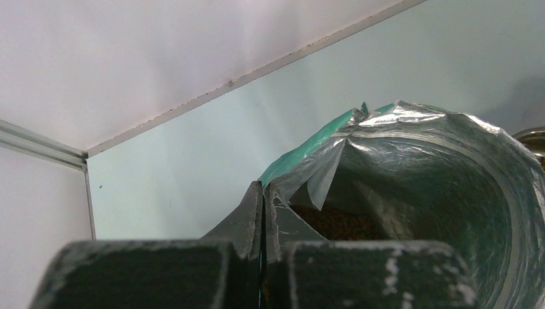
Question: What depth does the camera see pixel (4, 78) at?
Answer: 0.421 metres.

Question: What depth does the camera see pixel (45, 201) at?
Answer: 0.528 metres.

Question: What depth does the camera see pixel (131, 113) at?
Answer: 0.582 metres.

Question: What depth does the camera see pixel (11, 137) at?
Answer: 0.501 metres.

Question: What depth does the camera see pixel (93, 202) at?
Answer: 0.575 metres.

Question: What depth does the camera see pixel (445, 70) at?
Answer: 0.499 metres.

